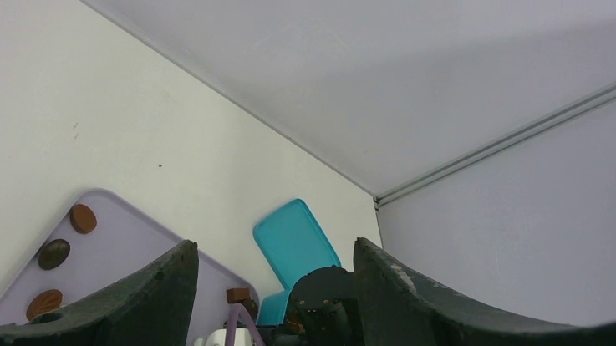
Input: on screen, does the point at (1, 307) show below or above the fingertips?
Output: below
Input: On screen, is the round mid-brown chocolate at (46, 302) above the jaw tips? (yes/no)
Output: no
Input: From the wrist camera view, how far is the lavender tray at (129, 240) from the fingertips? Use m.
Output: about 0.373 m
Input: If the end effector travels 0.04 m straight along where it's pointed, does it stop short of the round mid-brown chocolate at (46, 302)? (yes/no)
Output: yes
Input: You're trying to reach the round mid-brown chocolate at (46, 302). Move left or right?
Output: left
